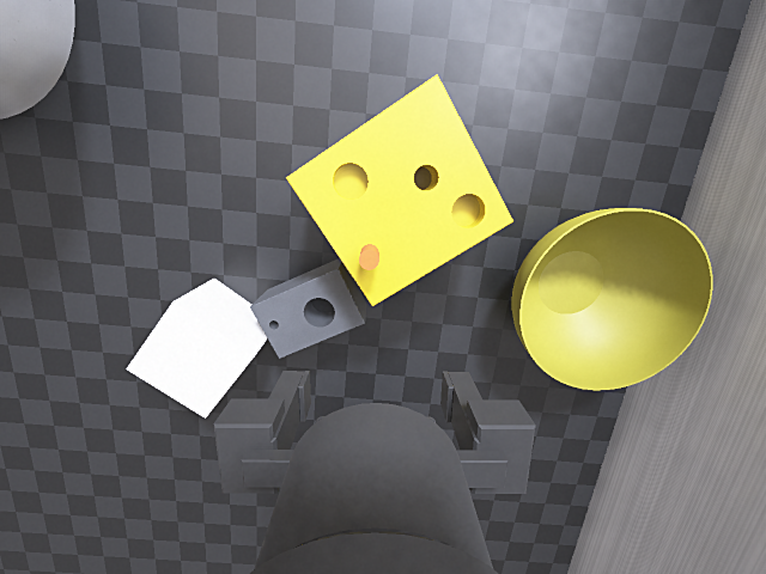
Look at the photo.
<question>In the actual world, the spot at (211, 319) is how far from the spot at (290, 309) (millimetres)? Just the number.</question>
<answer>49</answer>
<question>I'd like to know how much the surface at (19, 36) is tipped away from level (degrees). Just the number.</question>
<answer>80</answer>
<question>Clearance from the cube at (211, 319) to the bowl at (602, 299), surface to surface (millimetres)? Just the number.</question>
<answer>169</answer>
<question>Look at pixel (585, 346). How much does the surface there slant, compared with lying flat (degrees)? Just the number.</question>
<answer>48</answer>
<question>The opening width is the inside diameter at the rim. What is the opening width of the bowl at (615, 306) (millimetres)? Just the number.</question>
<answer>116</answer>
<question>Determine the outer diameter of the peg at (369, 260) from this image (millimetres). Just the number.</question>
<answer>10</answer>
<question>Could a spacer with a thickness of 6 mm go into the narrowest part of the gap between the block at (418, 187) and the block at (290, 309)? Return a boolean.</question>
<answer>True</answer>
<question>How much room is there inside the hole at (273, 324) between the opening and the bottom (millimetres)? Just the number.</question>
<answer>9</answer>
